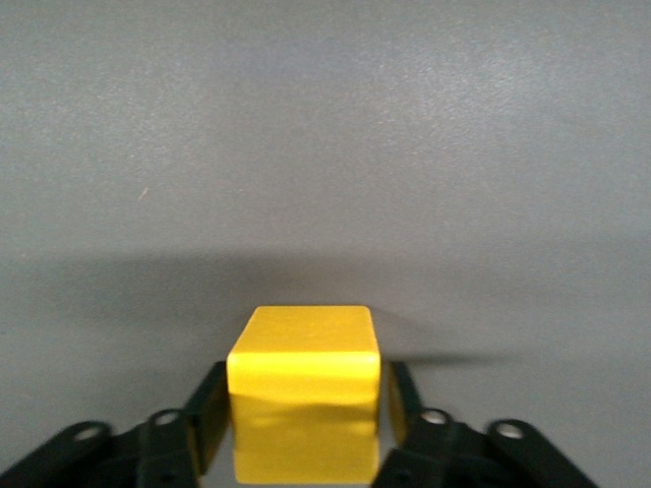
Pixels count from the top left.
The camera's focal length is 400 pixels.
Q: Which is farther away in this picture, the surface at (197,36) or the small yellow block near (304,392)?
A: The surface at (197,36)
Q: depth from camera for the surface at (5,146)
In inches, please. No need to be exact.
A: Around 6 inches
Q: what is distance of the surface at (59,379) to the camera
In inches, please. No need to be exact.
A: Around 7 inches
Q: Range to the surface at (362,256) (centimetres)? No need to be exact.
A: Around 17 centimetres
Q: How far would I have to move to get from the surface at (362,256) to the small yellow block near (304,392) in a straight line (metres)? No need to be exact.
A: Around 0.07 metres
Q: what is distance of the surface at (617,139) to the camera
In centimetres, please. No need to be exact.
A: Around 16 centimetres
